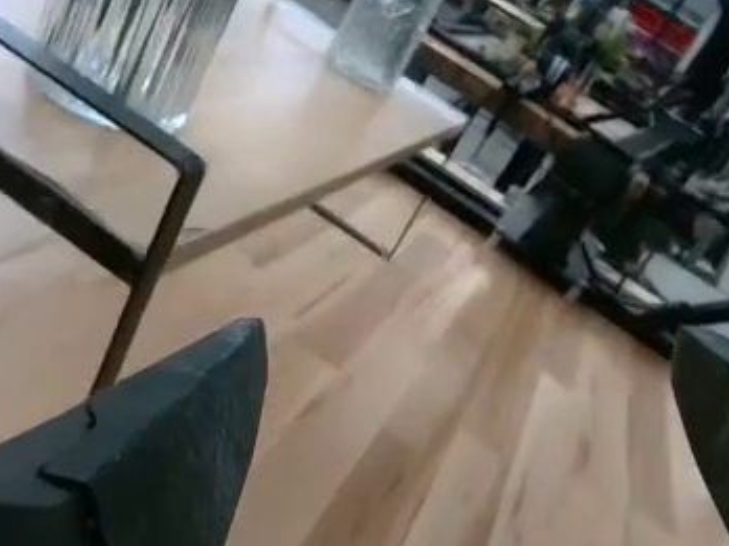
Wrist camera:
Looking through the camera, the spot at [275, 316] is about 480 mm away.
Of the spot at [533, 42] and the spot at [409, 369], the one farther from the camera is the spot at [533, 42].
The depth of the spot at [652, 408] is 639 mm.
